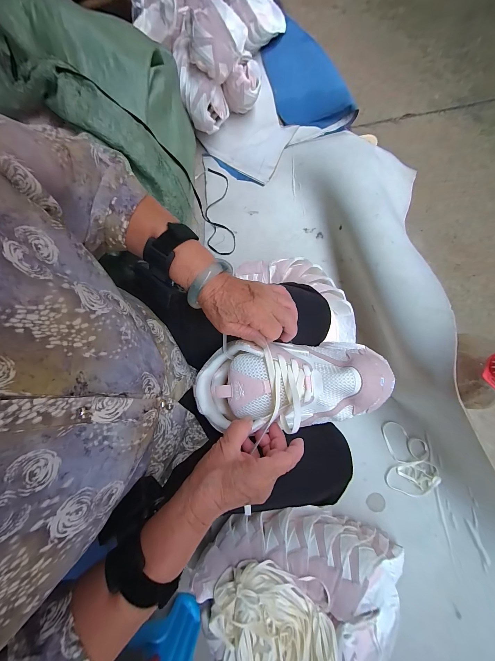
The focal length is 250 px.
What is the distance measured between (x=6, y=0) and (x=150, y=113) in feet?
0.918

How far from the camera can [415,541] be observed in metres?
0.660

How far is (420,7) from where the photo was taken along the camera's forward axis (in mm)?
1119

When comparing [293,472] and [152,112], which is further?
[152,112]

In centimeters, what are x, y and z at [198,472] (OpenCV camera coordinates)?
(-4.9, 14.1, 24.6)

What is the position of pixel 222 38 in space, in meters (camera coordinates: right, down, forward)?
(-0.076, -0.881, 0.745)

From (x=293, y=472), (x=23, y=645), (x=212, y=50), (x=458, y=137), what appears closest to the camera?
(x=23, y=645)

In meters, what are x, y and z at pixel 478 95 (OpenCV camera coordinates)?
(0.916, -0.932, 0.979)

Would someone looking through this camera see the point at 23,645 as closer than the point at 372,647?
Yes

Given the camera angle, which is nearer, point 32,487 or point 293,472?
point 32,487

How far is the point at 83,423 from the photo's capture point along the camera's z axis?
0.193 m

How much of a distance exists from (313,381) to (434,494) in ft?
2.180

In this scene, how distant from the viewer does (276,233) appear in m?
0.883

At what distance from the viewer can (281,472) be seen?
0.250 metres

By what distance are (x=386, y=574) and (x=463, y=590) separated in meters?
0.206

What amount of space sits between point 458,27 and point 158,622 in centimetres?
235.7

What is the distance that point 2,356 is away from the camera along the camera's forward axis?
0.496 ft

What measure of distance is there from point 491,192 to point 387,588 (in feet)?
4.214

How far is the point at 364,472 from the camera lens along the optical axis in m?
0.690

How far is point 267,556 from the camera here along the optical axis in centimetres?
52.1

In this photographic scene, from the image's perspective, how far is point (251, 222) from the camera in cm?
89.2

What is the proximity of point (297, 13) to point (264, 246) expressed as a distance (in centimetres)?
116.6

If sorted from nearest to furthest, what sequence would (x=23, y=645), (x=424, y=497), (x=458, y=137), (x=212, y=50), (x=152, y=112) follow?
1. (x=23, y=645)
2. (x=152, y=112)
3. (x=424, y=497)
4. (x=212, y=50)
5. (x=458, y=137)
